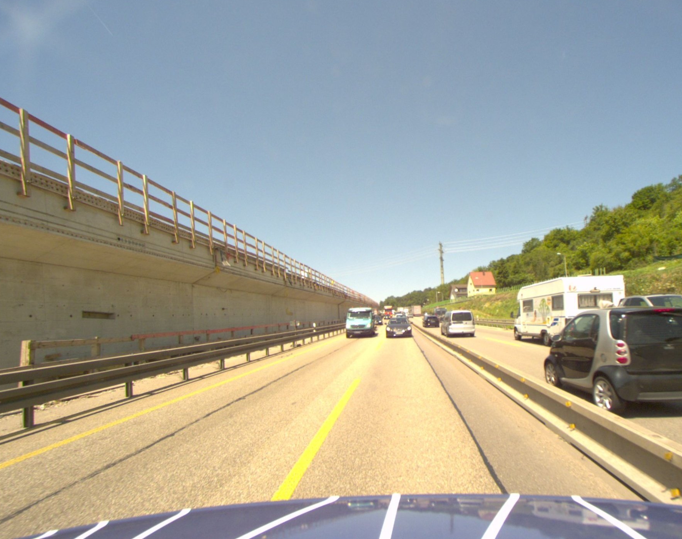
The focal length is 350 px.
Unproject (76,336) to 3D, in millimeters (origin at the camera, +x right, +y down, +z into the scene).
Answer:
(-7764, 2133, 11747)

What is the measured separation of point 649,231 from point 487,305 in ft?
100

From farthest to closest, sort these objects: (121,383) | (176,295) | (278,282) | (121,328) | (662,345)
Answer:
(278,282) > (176,295) > (121,328) > (121,383) > (662,345)

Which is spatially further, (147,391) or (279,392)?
(147,391)

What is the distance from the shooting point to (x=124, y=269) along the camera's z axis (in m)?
13.4

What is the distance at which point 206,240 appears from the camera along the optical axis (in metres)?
17.1

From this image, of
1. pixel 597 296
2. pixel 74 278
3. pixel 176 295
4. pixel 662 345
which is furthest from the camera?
pixel 176 295

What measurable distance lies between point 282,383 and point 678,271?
134 ft

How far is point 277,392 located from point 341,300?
44846 millimetres

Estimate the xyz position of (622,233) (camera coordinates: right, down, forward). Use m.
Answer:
(59.28, -7.98, 66.90)

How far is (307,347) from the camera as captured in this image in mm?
19997

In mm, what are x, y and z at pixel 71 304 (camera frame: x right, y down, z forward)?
(-7828, 1157, 11773)

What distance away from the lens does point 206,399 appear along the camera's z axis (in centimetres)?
784

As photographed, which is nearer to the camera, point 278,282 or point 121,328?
point 121,328

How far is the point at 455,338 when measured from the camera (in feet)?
71.6

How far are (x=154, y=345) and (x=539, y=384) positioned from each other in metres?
14.0

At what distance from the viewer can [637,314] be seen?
356 inches

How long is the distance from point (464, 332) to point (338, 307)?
119 ft

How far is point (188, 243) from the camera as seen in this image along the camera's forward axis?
52.2 feet

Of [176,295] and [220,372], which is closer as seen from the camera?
[220,372]

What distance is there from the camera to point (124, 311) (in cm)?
1365

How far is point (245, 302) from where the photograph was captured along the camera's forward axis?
23258mm

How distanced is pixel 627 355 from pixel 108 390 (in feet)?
28.4
